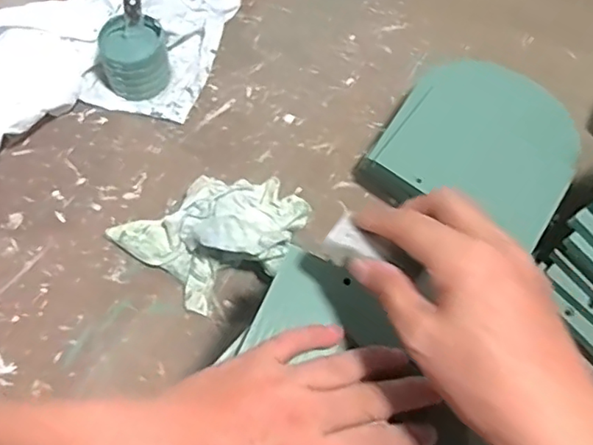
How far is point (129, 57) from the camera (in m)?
0.541
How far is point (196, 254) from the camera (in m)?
0.446
